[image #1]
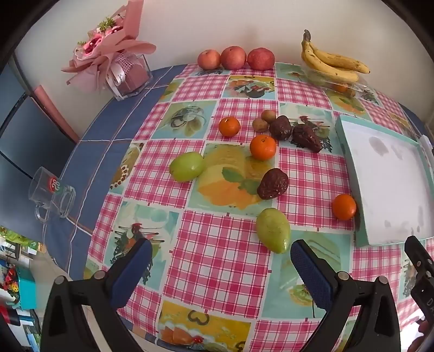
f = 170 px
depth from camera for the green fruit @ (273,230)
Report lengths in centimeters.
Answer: Approximately 16.3 centimetres
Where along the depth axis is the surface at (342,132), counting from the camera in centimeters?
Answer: Approximately 20.9 centimetres
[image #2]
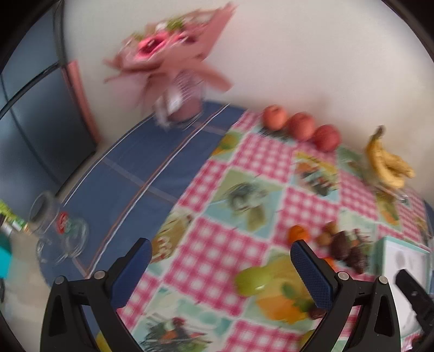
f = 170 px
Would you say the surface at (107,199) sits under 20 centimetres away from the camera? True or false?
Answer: False
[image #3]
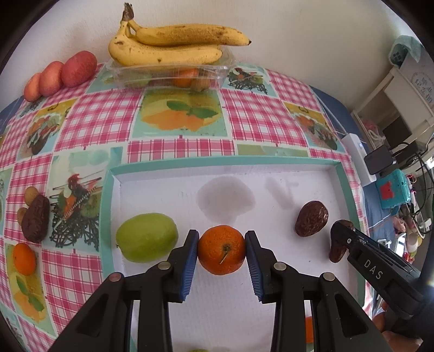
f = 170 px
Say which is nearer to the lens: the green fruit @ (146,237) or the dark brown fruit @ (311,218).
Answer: The green fruit
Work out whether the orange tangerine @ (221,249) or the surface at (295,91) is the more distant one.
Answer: The surface at (295,91)
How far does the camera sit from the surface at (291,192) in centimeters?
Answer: Approximately 18.8 centimetres
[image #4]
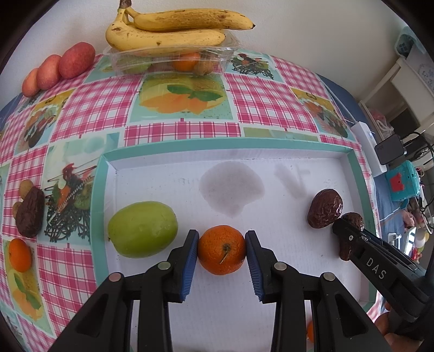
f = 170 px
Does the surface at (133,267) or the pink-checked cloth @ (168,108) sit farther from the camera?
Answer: The pink-checked cloth @ (168,108)
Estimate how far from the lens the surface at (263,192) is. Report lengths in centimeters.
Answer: Approximately 15.3 centimetres
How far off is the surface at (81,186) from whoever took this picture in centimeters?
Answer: Approximately 12.3 centimetres
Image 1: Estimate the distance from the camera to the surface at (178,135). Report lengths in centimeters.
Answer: Approximately 29.1 centimetres
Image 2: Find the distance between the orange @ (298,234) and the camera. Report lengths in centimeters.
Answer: Approximately 22.0 centimetres
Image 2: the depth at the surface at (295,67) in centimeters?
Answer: Approximately 32.0 centimetres
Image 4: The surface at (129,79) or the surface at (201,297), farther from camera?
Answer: The surface at (129,79)
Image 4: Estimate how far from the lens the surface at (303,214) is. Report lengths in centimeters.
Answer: Approximately 15.5 centimetres
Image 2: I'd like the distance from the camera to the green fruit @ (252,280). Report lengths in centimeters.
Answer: Approximately 17.8 centimetres
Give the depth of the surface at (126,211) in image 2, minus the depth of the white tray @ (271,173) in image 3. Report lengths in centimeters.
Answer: 8.0 centimetres
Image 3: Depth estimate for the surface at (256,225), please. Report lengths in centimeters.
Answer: Approximately 16.4 centimetres
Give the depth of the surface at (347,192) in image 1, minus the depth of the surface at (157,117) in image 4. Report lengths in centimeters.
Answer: 4.3 centimetres
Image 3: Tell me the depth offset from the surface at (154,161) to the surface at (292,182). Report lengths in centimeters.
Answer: Approximately 5.8 centimetres
